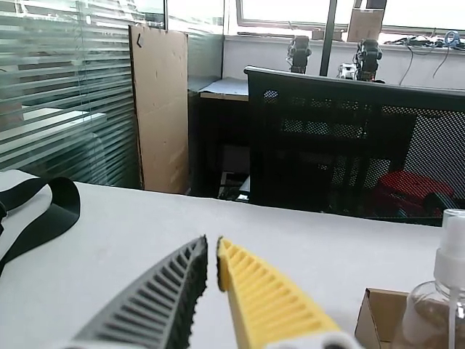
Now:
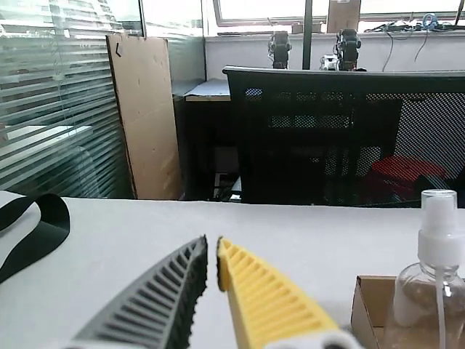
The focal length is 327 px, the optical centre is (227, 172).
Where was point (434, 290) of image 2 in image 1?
[447, 310]
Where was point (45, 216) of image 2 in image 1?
[56, 199]
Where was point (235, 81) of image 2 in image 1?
[254, 82]
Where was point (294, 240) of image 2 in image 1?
[301, 246]
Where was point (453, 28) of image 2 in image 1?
out of view
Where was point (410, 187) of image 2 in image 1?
[419, 204]
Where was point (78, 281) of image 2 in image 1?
[84, 267]
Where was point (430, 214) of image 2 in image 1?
[451, 233]
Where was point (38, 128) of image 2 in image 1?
[54, 111]
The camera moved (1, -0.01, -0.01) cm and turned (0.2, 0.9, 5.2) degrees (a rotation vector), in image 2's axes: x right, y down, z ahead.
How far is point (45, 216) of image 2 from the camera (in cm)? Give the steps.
Same point in image 1: (56, 199)
Lens distortion: small
Corrected for the turn = (56, 199) rotated by (-0.2, -0.9, -5.2) degrees = (53, 216)
Shift in x = 53 - 45 = 8 px, too small to triangulate
Depth ≈ 44.4 cm
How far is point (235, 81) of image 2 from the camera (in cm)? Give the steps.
Same point in image 1: (254, 82)
Lens distortion: small
Corrected for the turn = (254, 82) rotated by (-0.2, -0.9, -5.2) degrees = (241, 81)
Shift in x = 241 - 235 = 6 px, too small to triangulate
Depth ≈ 62.1 cm
